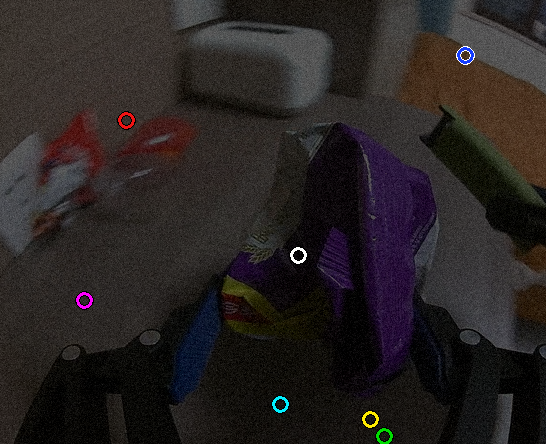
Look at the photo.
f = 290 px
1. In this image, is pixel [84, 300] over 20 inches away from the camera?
Nope
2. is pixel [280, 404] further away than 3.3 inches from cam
Yep
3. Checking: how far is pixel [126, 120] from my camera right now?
11.8 inches
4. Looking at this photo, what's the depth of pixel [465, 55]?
49.5 inches
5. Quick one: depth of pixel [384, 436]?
5.1 inches
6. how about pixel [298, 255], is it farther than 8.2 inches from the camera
Nope
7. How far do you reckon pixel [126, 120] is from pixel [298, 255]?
12.0 inches
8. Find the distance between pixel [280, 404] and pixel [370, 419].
2.2 inches
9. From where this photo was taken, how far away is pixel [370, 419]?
5.5 inches
